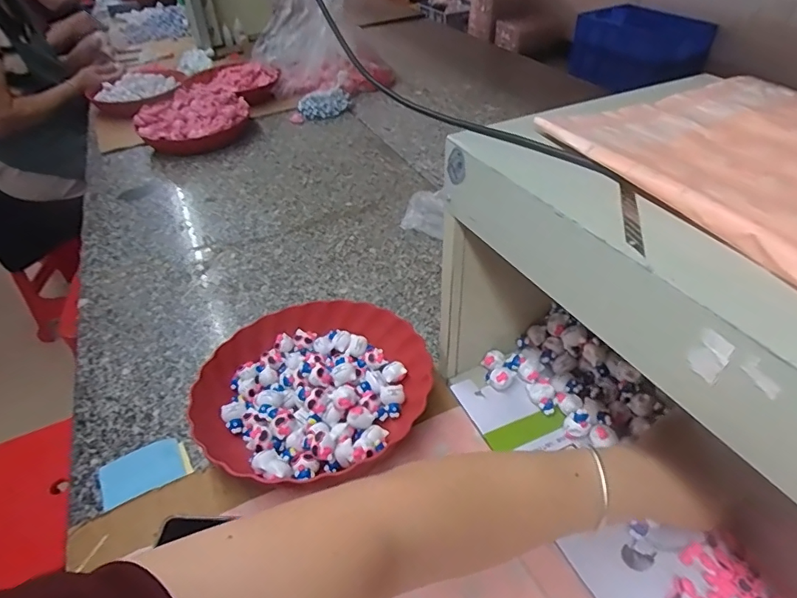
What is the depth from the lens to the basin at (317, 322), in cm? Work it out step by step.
Edges: (190, 388), (432, 388)
True size across the line of sight ≈ 26.4 cm
Apparent size = 432 - 190 = 242 px
Focal length ≈ 500 px
Distance from the camera = focal length × true size / apparent size = 500 × 26.4 / 242 = 54.5 cm
